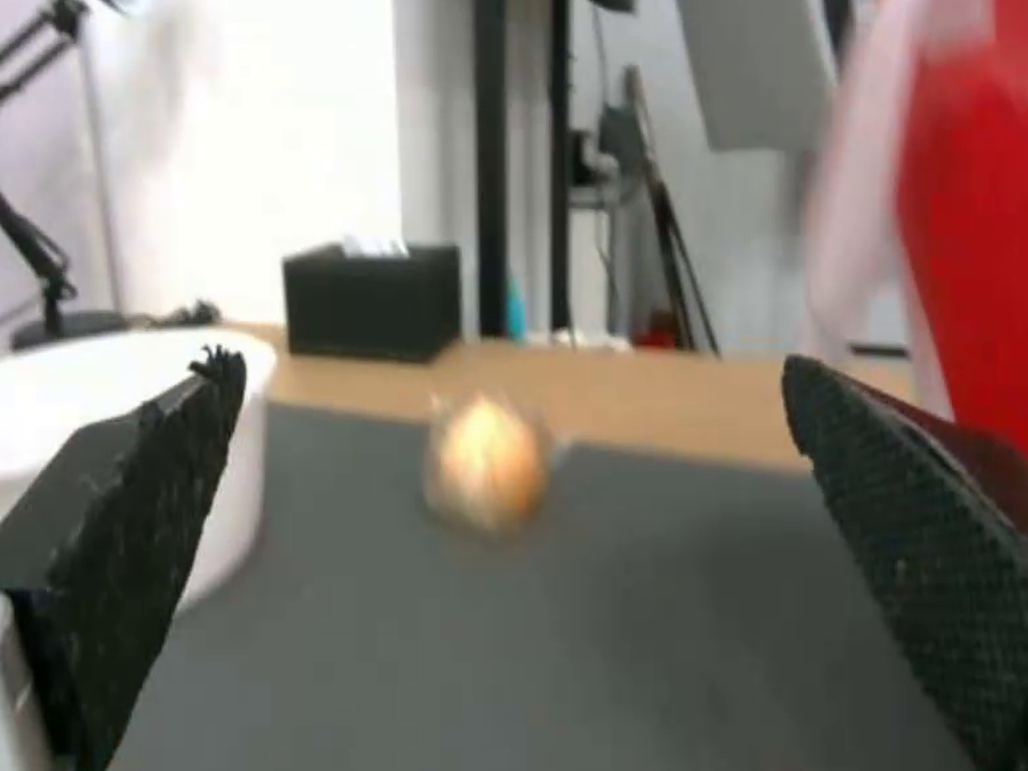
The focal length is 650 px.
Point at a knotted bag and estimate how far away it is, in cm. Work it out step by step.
Location: (486, 461)
Endpoints: (427, 450), (547, 474)
Apparent span = sqrt((547 - 427)**2 + (474 - 450)**2) = 122 px
Real span ~ 9.0 cm
Depth = focal length * real span / apparent span = 650 * 9.0 / 122 = 48.0 cm
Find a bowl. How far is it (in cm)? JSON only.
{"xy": [36, 426], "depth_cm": 47.5}
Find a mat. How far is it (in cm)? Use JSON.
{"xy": [622, 642], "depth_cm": 36.6}
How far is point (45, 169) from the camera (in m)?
1.032
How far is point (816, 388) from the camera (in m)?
0.116
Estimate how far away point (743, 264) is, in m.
2.914
